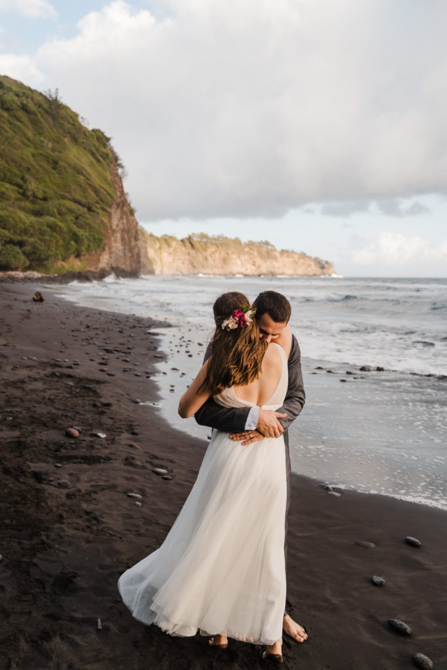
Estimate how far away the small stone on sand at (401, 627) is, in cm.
274.8
